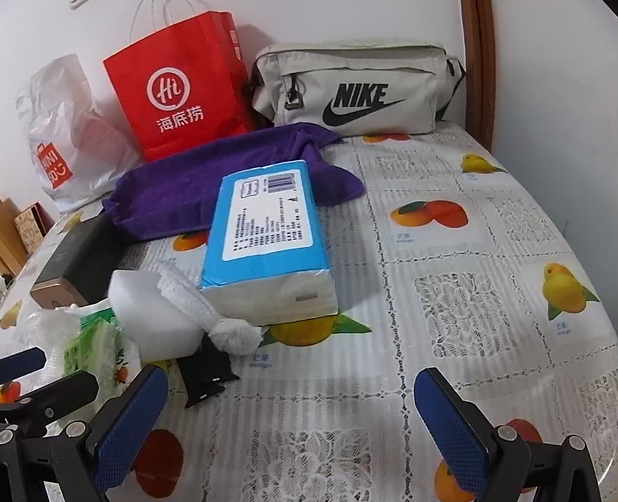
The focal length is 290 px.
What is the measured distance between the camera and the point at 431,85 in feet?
1.357

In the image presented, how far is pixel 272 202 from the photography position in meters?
0.240

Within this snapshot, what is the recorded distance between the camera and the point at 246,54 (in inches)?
19.42

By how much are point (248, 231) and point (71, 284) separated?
19.9 centimetres

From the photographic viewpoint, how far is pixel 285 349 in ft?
0.659

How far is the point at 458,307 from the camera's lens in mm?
204

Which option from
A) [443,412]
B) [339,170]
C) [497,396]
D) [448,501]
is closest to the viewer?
[443,412]

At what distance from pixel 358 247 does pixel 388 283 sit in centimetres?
5.0

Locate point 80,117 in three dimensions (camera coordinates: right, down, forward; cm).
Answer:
(-41.9, -27.0, 38.6)

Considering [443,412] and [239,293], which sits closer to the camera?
[443,412]

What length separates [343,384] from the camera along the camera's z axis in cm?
17.5

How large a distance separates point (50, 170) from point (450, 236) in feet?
2.266

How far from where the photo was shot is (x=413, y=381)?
0.551 ft

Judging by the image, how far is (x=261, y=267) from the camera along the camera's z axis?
0.616 feet

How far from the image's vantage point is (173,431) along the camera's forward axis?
0.159 meters

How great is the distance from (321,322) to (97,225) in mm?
283

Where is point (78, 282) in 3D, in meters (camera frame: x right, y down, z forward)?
(-0.239, 0.025, 0.234)

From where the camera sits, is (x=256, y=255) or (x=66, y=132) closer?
(x=256, y=255)

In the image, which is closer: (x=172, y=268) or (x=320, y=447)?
(x=320, y=447)

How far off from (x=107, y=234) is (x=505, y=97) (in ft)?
2.414

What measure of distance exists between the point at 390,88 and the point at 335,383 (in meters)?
0.445

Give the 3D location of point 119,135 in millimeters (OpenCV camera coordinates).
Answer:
(-380, -251, 478)

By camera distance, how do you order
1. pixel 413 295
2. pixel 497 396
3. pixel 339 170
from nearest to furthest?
pixel 497 396, pixel 413 295, pixel 339 170
